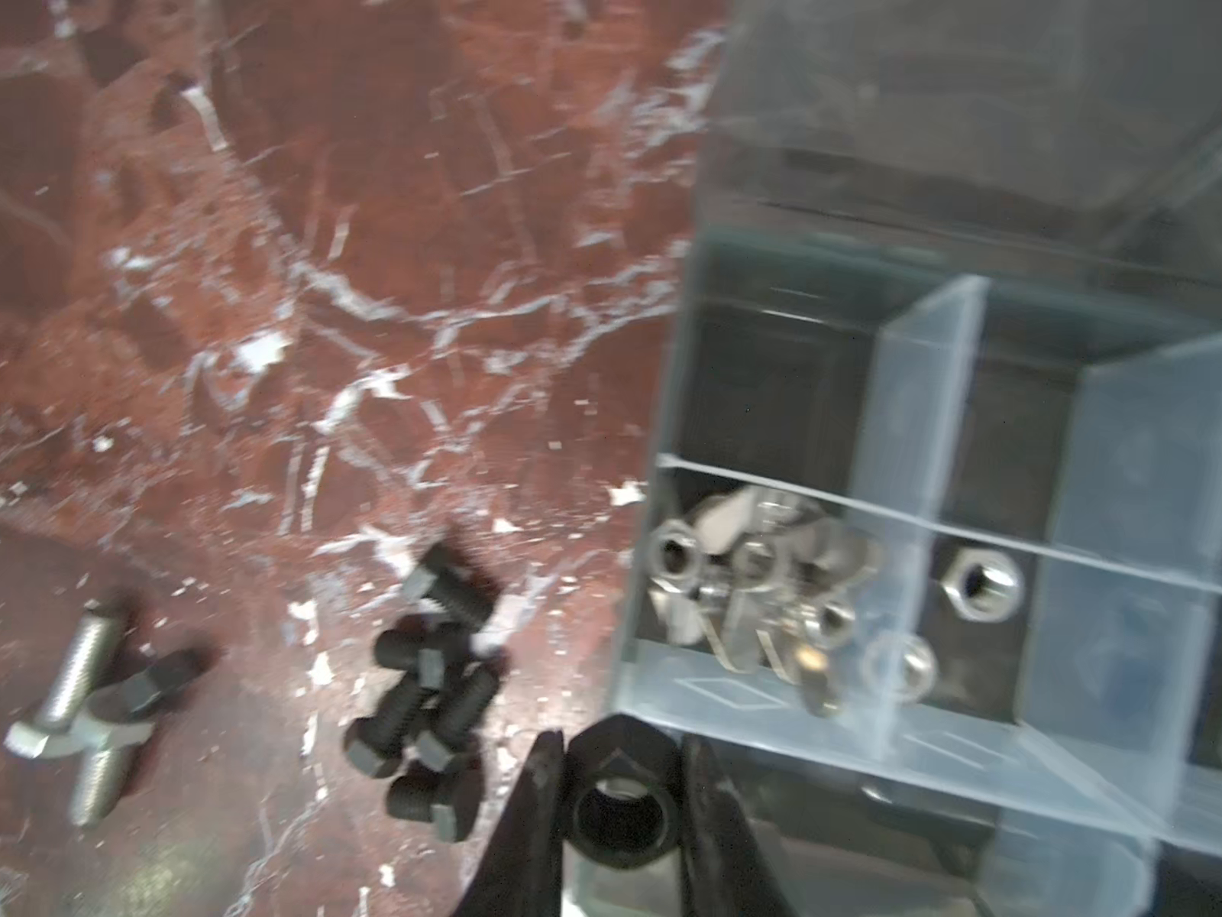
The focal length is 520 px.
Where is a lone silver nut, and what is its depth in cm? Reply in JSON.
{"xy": [980, 586], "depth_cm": 18.9}
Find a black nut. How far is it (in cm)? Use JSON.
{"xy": [621, 802], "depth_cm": 8.8}
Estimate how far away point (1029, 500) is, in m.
0.189
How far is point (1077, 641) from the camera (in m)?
0.169
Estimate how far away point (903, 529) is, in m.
0.145
